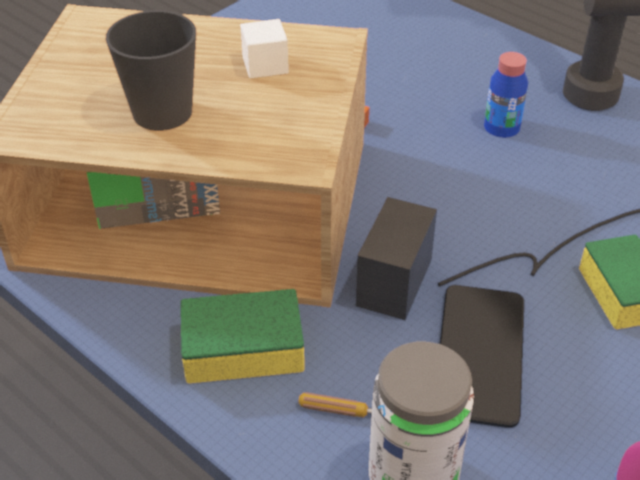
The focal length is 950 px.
1. Range to the sponge @ (615, 277)?
About 35.9 inches.
2. I want to know how far the jar @ (420, 414) is from the camera.
Around 26.9 inches.
3. Based on this photo, what's the distance between the block @ (395, 258) and the bottle @ (507, 96)?
I get 12.2 inches.
4. Depth reading at the point at (353, 224)?
I'd estimate 40.2 inches.
5. How far from the camera would you say the bottle @ (507, 96) is?
Around 42.9 inches.
6. Check whether the point at (591, 26) lies at a greater depth than the block @ (395, 258).
yes
